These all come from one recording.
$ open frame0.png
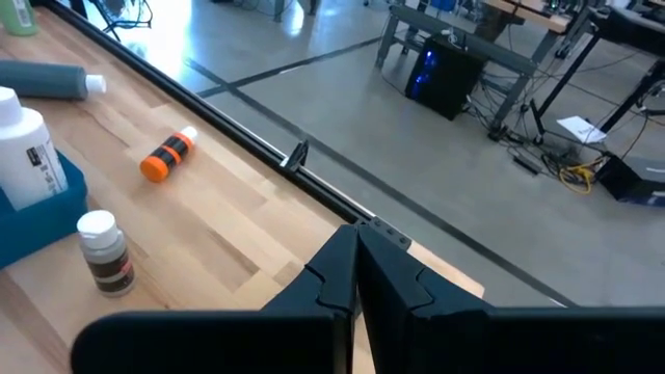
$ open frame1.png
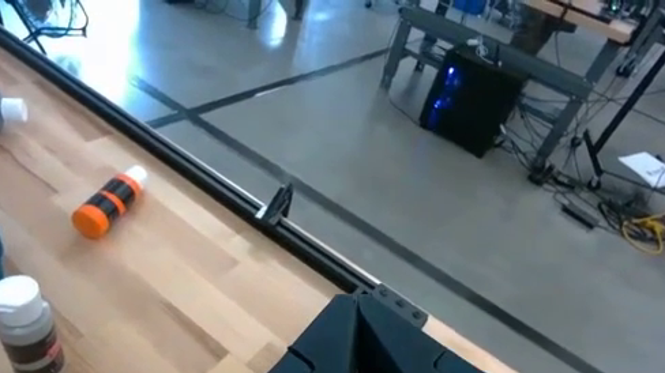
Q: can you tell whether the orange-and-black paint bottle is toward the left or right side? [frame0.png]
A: Left.
